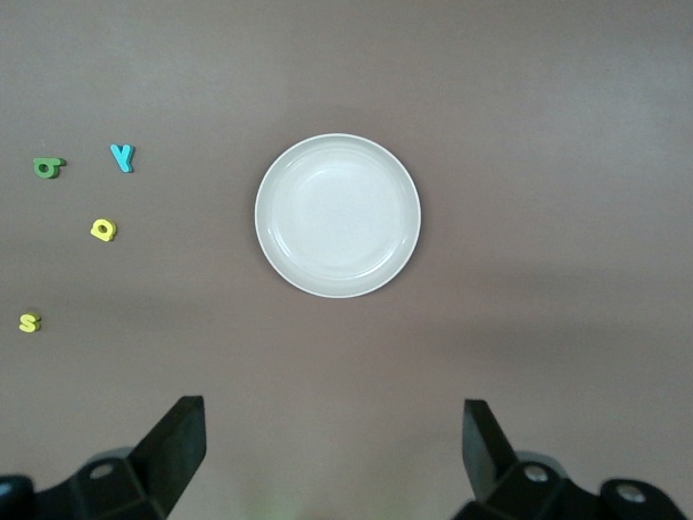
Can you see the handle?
No
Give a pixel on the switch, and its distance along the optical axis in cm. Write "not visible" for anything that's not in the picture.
not visible
